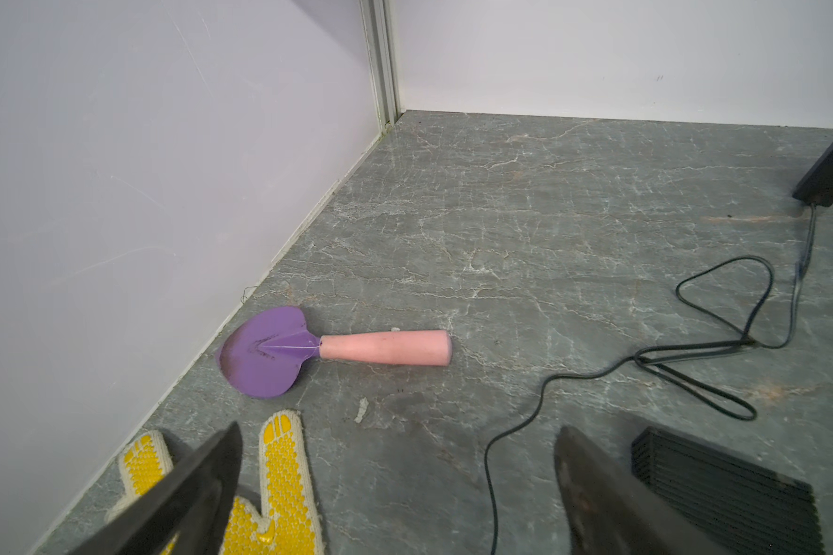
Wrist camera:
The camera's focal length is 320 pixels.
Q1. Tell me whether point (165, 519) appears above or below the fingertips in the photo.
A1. Below.

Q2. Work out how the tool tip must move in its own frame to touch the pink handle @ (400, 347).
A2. 0.011 meters right, then 0.070 meters down, then 0.130 meters forward.

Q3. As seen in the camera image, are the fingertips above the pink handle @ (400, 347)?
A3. No.

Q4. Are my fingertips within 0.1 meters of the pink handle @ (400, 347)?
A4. No.

